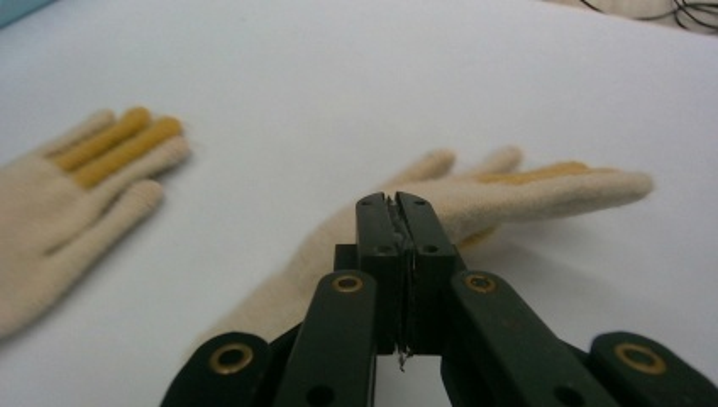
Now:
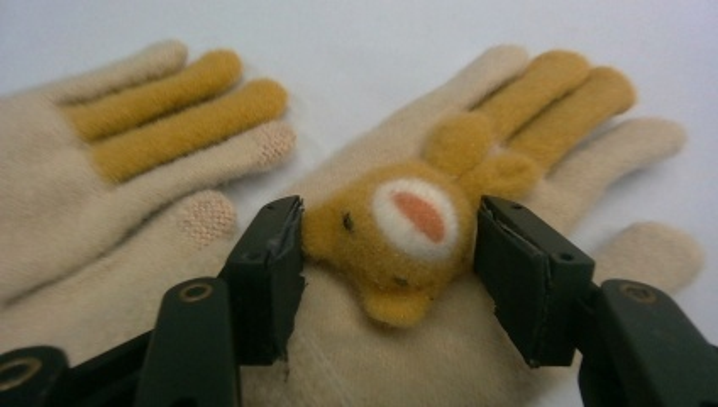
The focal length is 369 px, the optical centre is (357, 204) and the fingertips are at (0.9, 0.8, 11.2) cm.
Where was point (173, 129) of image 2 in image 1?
[116, 155]
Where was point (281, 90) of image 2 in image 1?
[175, 120]
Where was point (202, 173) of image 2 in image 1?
[138, 173]
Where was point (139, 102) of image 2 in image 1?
[92, 145]
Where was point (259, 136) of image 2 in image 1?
[167, 146]
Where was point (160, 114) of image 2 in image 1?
[105, 149]
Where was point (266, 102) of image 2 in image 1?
[167, 128]
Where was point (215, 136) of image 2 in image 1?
[141, 152]
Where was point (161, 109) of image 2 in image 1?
[106, 146]
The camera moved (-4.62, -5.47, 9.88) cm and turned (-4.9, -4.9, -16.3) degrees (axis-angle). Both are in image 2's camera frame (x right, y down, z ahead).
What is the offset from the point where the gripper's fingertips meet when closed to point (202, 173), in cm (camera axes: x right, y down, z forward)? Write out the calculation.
Same point in image 1: (138, 173)
Lens distortion: small
Without the rotation = (138, 173) rotated by (4.9, 4.9, 16.3) degrees = (196, 89)
Parallax in y = 89 - 173 = -84 px
Pixels from centre = 89 - 204 = -115 px
Depth = (focal length * move down - pixels from centre * move ahead) / parallax = (369 * (-5.47) - (-115) * 9.88) / (-84) = (-2018.43 - (-1136.2)) / (-84) = -882.23 / (-84) = 10.5 cm
Right of the camera = (x - centre x) * depth / focal length = (202 - 357) * 10.5 / 369 = -4.4 cm
Down from the camera = (y - centre y) * depth / focal length = (173 - 204) * 10.5 / 369 = -0.9 cm
Offset = (right, down, depth) - fingertips = (-4.4, -0.9, 10.5) - (0.9, 0.8, 11.2) = (-5.3, -1.7, -0.7) cm
Would the fingertips close on that exact spot? no
